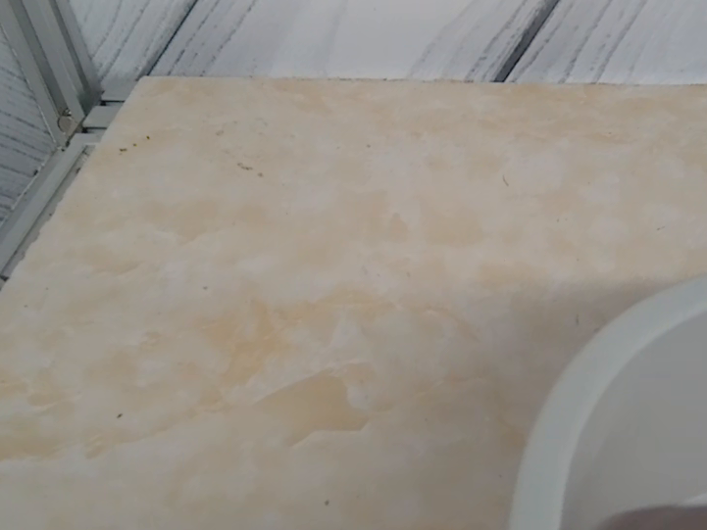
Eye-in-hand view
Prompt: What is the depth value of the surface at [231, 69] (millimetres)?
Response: Its depth is about 409 mm.

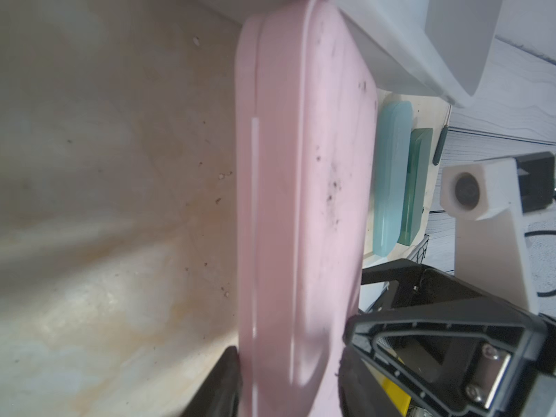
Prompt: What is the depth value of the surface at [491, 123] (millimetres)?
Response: Its depth is about 572 mm.

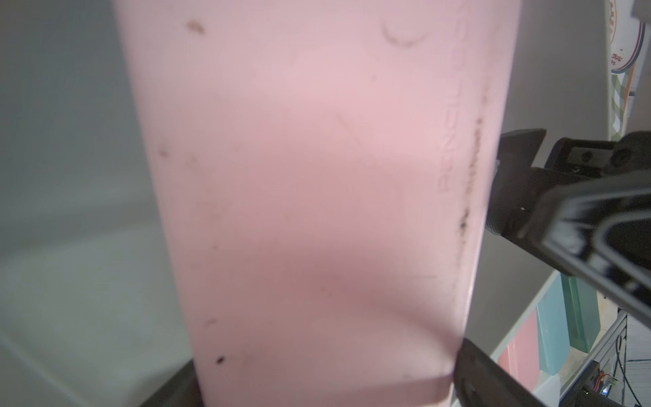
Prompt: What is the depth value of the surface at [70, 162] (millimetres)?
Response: Its depth is about 119 mm.

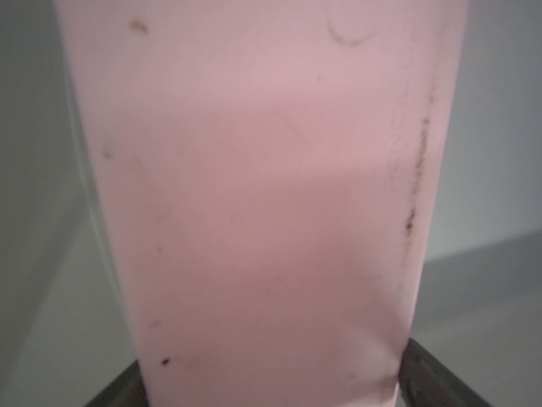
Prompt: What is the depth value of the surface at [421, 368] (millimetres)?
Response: Its depth is about 72 mm.

